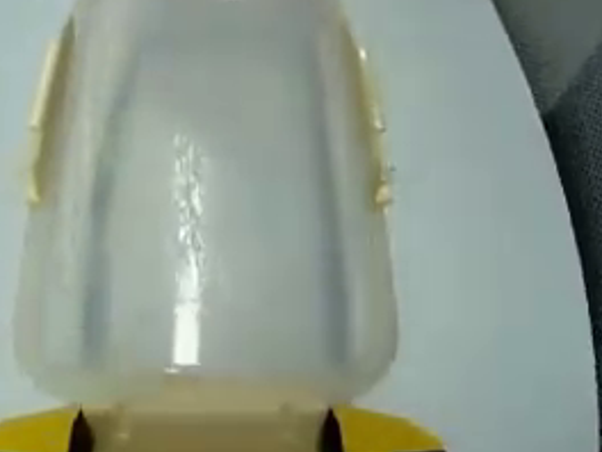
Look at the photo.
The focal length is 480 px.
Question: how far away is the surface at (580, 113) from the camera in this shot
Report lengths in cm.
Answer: 27.2 cm.

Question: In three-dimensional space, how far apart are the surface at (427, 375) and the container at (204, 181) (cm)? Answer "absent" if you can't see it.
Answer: 12.4 cm.

